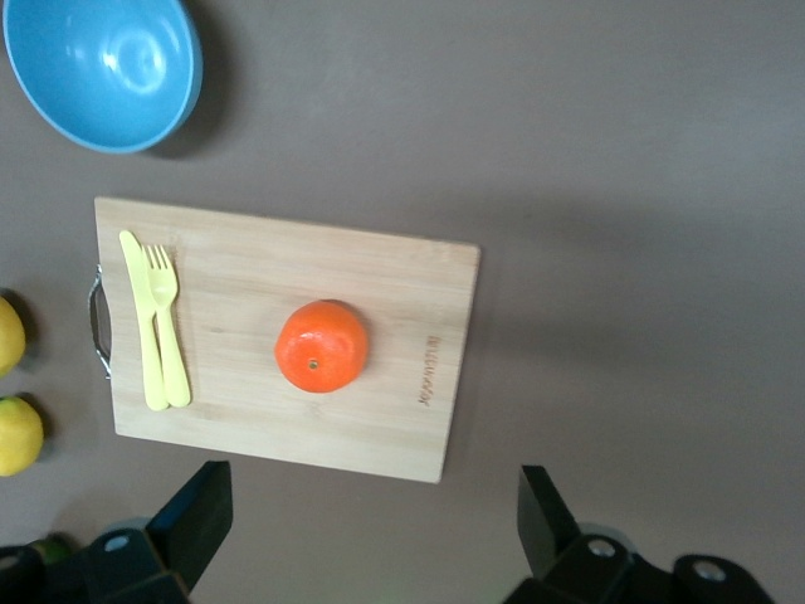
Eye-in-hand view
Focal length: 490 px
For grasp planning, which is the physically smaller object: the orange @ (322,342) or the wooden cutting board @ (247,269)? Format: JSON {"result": "orange"}
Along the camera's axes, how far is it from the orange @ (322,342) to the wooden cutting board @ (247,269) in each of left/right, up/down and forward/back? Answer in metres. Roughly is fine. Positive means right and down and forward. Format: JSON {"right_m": -0.07, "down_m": -0.06, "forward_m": 0.04}
